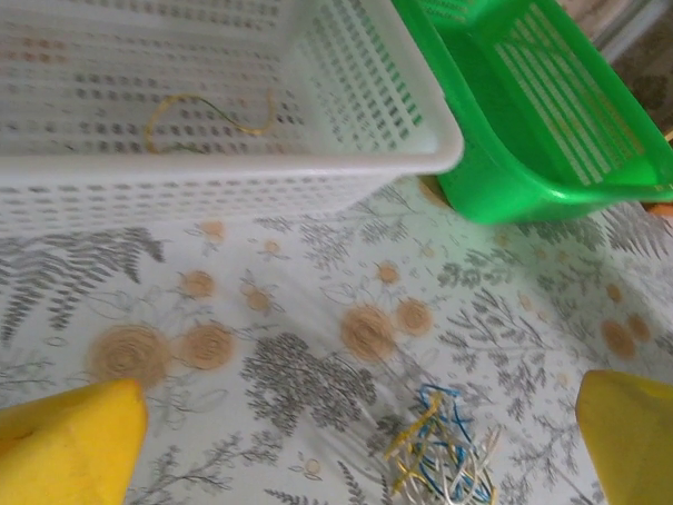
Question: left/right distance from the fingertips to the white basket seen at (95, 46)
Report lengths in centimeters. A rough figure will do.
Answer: 20 cm left

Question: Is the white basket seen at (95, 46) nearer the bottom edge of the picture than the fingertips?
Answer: no

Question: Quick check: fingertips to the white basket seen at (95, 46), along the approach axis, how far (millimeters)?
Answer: 285 mm

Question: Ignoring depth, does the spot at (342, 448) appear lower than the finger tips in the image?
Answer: yes

